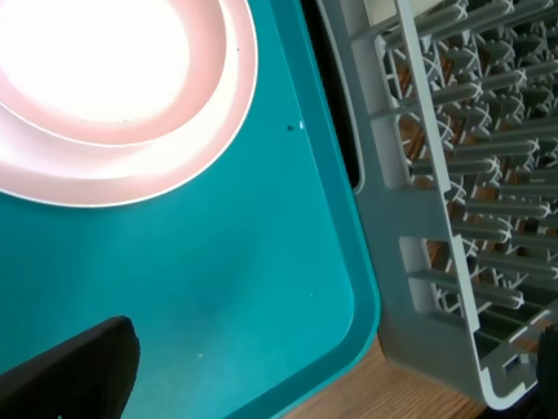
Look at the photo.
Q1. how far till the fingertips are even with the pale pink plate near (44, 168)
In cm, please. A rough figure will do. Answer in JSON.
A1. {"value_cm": 14}

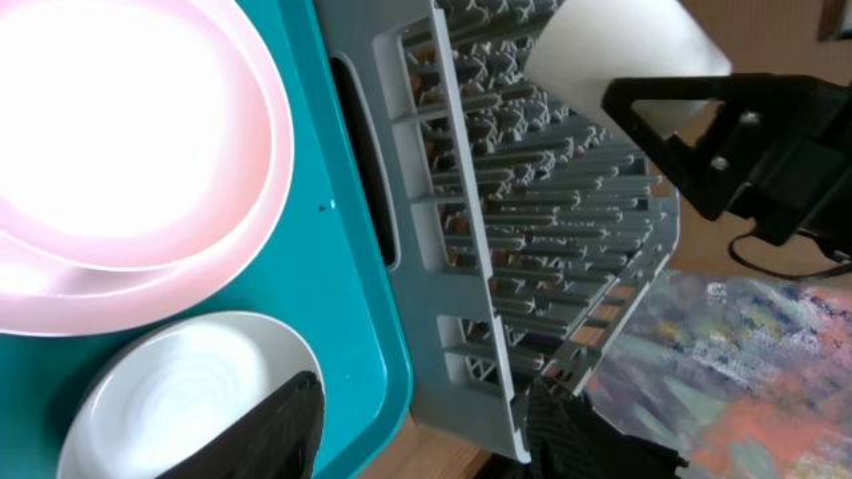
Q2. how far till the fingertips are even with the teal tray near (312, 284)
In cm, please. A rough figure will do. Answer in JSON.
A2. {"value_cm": 18}

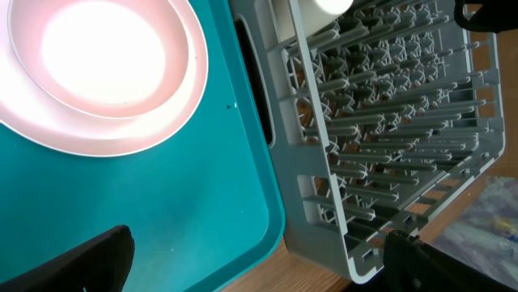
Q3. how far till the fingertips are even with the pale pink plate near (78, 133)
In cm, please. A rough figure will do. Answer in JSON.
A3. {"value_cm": 14}

